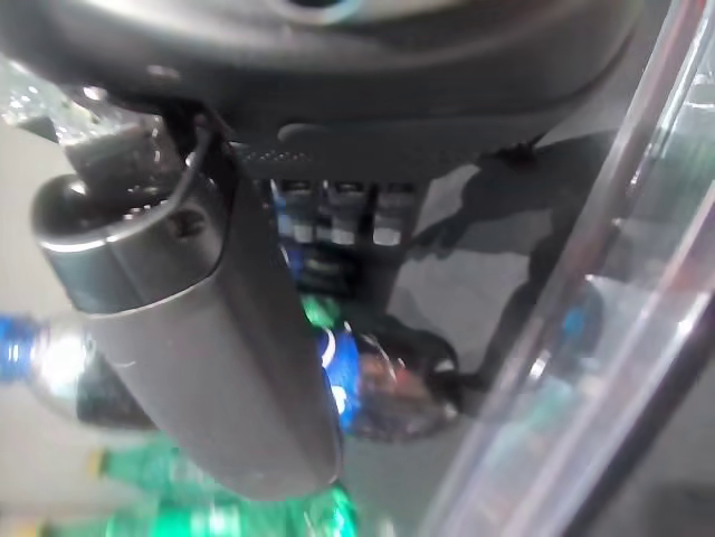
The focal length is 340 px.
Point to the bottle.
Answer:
(374, 386)

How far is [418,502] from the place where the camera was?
29.9 centimetres
